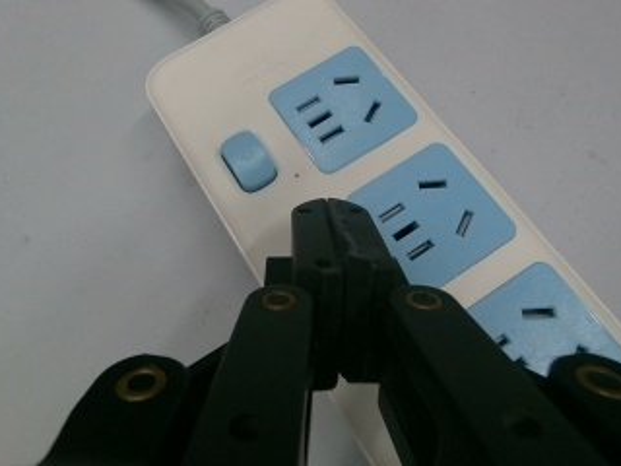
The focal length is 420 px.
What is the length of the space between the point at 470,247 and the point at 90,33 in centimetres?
18.1

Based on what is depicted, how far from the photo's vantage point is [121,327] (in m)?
0.139

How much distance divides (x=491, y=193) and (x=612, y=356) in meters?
0.049

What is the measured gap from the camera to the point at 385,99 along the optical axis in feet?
0.426

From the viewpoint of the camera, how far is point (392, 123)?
0.127 m

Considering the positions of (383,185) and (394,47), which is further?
(394,47)

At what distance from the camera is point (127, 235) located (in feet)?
0.491

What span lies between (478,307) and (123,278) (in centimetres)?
11.4

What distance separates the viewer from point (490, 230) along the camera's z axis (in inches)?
4.55

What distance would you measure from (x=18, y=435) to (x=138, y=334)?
4.7 cm

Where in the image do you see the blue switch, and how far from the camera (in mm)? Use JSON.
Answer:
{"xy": [247, 162], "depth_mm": 122}

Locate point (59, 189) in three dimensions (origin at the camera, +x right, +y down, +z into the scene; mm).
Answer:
(-96, -17, 156)

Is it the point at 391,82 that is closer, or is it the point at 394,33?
the point at 391,82

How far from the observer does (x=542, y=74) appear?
0.556 feet

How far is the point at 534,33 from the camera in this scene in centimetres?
17.6

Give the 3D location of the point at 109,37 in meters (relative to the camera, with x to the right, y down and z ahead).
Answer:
(-0.089, -0.086, 0.180)

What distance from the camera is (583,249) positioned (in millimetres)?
145

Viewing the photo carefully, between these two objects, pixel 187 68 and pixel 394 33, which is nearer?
pixel 187 68
